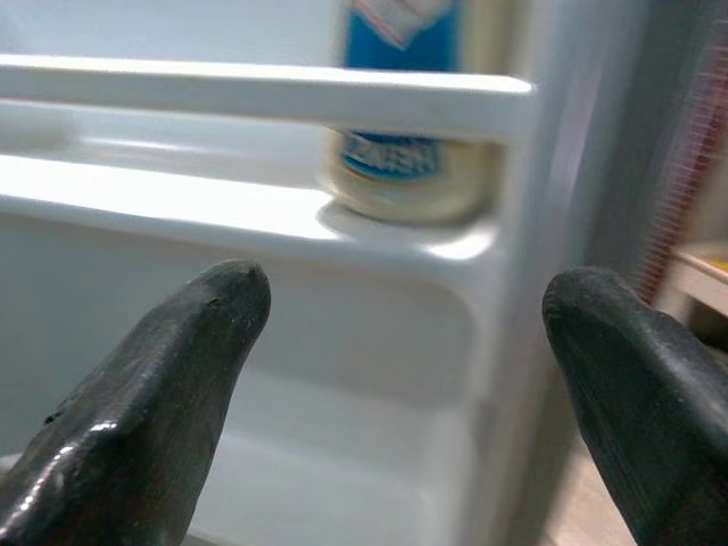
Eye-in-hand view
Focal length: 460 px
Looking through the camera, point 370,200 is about 16.9 cm away.
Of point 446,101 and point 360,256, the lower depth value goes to point 446,101.
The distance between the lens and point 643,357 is 6.6 cm.
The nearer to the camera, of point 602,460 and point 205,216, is point 602,460.
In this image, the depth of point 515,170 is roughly 14.0 cm.
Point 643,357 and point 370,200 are 11.6 cm apart.
